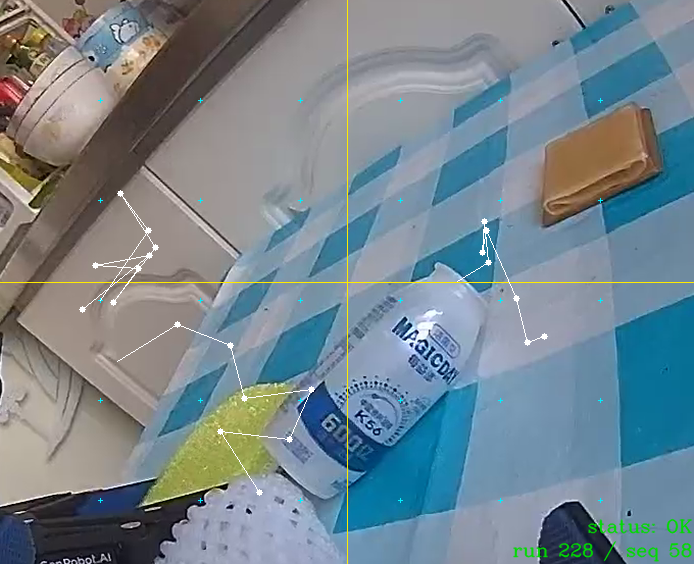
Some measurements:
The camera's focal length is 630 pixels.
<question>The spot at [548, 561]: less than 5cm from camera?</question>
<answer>No.</answer>
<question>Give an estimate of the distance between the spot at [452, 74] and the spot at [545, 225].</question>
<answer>25.9cm.</answer>
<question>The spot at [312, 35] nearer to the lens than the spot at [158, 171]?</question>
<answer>Yes.</answer>
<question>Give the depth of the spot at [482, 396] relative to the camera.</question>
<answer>22.5cm.</answer>
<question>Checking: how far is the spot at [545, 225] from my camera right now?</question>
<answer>27.7cm.</answer>
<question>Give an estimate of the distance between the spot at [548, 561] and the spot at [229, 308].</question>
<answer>46.9cm.</answer>
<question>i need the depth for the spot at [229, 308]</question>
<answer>55.2cm.</answer>
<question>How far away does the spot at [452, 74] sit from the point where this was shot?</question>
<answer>49.3cm.</answer>
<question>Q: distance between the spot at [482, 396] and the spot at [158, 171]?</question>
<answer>49.2cm.</answer>
